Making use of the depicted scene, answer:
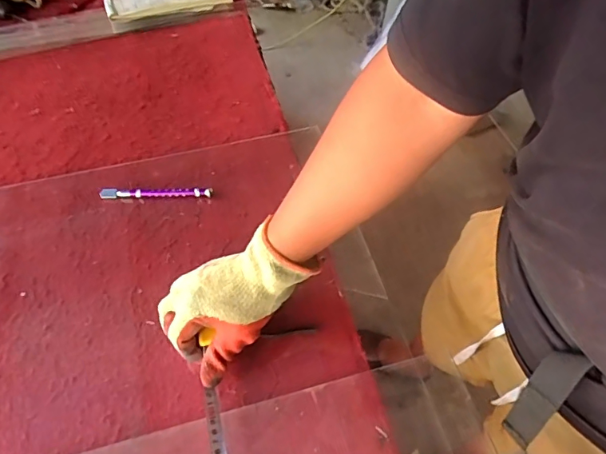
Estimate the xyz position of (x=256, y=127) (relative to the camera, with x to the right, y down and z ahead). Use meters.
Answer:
(-0.082, -0.176, 0.805)

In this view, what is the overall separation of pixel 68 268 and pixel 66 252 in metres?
0.028

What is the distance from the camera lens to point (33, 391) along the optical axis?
0.543 metres

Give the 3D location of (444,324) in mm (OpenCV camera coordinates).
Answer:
(238, 165, 763)

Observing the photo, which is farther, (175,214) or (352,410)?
(175,214)

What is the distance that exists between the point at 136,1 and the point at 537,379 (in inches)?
44.26

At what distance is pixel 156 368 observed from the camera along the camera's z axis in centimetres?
55.3

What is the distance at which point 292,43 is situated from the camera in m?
2.704

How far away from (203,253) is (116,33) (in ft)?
2.124

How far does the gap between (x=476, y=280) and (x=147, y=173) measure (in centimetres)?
53.4

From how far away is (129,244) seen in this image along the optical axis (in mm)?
667

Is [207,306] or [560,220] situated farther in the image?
[207,306]

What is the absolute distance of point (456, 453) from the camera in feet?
2.846

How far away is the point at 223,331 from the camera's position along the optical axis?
503mm

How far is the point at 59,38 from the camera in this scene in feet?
3.354

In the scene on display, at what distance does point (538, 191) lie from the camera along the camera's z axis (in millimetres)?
340

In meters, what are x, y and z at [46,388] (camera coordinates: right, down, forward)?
(-0.306, 0.192, 0.547)

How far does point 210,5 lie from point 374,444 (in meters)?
1.000

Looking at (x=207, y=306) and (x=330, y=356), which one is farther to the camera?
(x=330, y=356)

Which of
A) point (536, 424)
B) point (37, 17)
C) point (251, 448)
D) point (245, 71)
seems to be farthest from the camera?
point (37, 17)

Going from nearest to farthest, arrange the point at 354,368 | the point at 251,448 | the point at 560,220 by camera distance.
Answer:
the point at 560,220 → the point at 251,448 → the point at 354,368

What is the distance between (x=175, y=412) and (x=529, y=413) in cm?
37.8

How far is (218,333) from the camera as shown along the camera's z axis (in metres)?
0.505
